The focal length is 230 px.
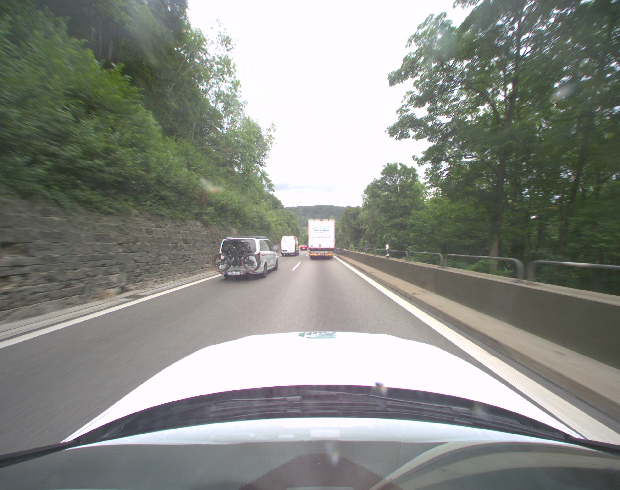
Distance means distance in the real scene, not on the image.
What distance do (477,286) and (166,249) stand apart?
35.4 feet

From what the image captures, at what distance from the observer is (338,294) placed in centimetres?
704

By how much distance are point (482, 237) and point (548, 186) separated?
16.0 feet

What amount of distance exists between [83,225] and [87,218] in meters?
0.27

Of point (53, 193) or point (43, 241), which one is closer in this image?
point (43, 241)

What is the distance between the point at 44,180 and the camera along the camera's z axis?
6.00 m

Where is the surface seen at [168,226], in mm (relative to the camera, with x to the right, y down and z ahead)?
(-6538, -772, 10395)

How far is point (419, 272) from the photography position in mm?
7416

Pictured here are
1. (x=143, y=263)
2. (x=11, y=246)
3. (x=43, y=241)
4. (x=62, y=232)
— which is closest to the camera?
(x=11, y=246)

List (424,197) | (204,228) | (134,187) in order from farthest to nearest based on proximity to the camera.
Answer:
(424,197)
(204,228)
(134,187)

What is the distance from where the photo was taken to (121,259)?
24.3 ft

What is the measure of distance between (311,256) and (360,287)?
16.3 m

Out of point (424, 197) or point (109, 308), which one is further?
point (424, 197)

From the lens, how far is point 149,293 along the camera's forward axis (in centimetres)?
724

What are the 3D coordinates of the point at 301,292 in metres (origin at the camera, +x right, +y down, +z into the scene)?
(-0.39, 1.54, 7.40)

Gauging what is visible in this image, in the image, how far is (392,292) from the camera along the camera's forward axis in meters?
7.26

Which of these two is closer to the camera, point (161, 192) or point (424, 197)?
point (161, 192)

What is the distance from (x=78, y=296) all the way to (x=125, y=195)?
4.19 metres

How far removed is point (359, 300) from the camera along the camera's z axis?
623cm

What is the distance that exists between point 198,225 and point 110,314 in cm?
865

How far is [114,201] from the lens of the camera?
7.88 metres

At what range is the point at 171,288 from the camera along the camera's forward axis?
8124mm

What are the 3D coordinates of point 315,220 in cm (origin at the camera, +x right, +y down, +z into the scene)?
(10, -218, 2189)
